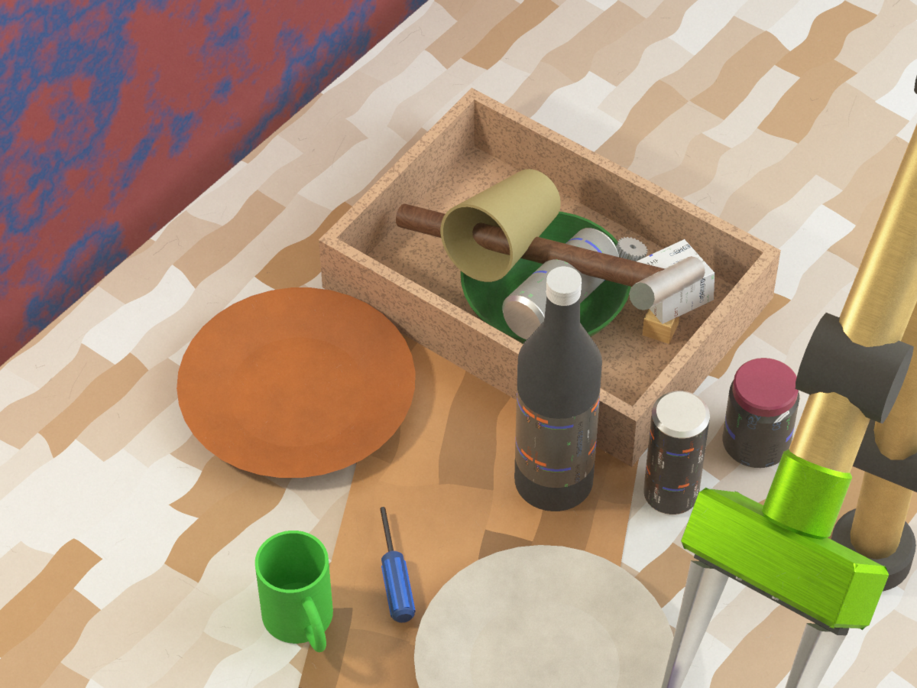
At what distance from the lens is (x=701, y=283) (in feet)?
7.621

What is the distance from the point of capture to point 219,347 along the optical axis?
7.691 ft

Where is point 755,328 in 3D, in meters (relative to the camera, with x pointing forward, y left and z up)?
(2.376, -0.300, 0.016)

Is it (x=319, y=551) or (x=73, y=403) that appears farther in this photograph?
(x=73, y=403)

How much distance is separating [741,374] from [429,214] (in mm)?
374

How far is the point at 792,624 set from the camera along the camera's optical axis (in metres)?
2.163

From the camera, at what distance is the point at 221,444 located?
2.267 metres

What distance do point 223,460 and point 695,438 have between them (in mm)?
454

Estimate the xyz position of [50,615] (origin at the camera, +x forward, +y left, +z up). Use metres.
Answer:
(2.171, 0.377, -0.251)

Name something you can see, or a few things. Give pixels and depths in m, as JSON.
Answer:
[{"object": "bottle", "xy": [557, 402], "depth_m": 2.101}, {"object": "screwdriver", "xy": [396, 579], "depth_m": 2.167}]

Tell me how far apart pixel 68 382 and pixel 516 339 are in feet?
1.467

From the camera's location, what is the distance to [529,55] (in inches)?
102.87

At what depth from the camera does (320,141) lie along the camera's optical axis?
253.4cm

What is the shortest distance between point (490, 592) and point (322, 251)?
408mm

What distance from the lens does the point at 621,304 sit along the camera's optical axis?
232.6cm

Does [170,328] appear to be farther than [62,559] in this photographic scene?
Yes

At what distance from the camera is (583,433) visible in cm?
215.2

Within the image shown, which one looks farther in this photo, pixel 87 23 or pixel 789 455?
pixel 87 23
